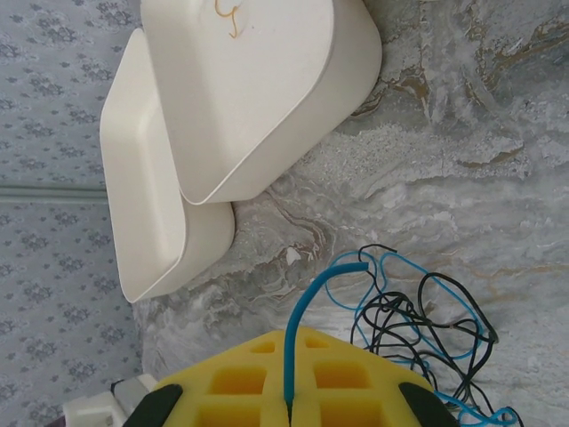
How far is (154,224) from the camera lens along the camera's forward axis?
2.033 ft

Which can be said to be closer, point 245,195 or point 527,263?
point 527,263

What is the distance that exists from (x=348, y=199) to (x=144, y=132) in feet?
1.667

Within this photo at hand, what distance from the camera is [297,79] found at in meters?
0.355

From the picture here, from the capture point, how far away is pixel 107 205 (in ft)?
2.927

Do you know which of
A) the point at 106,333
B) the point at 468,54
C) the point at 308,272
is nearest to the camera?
the point at 468,54

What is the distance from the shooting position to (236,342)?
44.8 centimetres

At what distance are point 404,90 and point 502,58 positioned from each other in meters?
0.068

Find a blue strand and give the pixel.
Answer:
[298,307]

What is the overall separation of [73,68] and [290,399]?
677mm

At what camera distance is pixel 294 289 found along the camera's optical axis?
365 mm

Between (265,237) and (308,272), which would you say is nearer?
(308,272)

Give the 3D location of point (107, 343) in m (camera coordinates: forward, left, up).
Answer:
(0.744, 0.386, -0.281)

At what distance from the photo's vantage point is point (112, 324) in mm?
769

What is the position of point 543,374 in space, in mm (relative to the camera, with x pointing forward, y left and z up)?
(204, -153, -96)

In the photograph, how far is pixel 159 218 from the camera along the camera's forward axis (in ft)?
2.032

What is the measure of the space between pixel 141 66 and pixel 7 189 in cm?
46.5

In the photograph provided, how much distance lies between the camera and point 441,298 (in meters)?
0.250
